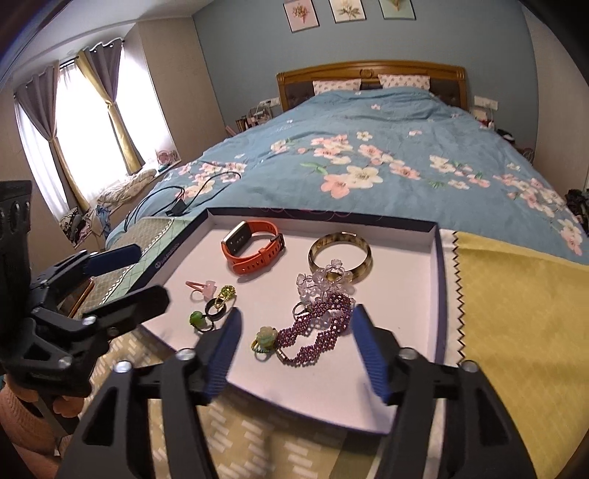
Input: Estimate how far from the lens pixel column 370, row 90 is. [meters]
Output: 1.500 m
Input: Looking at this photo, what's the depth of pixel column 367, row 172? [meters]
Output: 0.494 m
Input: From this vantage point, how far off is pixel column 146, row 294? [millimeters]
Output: 103 mm
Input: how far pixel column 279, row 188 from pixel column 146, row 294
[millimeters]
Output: 429 mm
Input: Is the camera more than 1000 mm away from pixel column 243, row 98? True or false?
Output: true
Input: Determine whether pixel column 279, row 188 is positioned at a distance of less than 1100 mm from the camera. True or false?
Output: true
